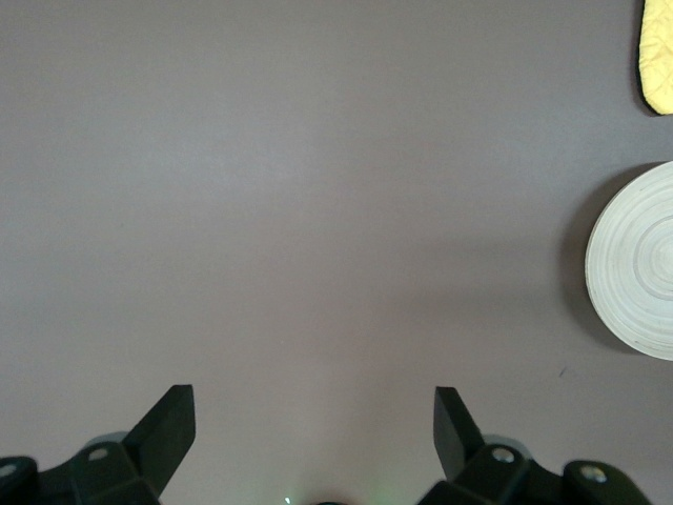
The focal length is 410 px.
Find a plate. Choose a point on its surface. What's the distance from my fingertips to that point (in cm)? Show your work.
Where the fingertips would meet: at (314, 411), depth ~ 16.4 cm
Plate: at (635, 263), depth ~ 61.2 cm
Forward = object depth - fingertip depth = 61.2 - 16.4 = 44.8 cm
Right of the fingertips ~ 45.9 cm
Down from the fingertips ~ -5.2 cm
Total distance = sqrt(forward**2 + right**2 + down**2) = sqrt(44.8**2 + 45.9**2 + (-5.2)**2) = 64.3 cm
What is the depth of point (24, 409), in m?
0.72
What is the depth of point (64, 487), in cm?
9.9
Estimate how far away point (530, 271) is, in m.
0.64
